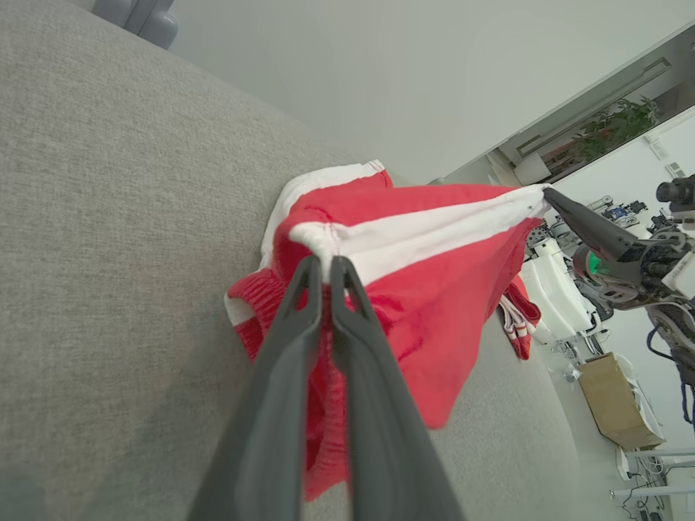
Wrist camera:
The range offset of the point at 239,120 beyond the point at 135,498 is 14.7 centimeters.
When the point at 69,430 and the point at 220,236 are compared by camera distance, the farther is the point at 220,236.
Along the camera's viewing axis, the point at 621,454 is 225.9 centimeters out.
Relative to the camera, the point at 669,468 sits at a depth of 244.2 centimeters.
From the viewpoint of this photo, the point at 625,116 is 357.5 centimeters away.
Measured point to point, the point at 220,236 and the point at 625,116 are 461.5 centimeters apart.
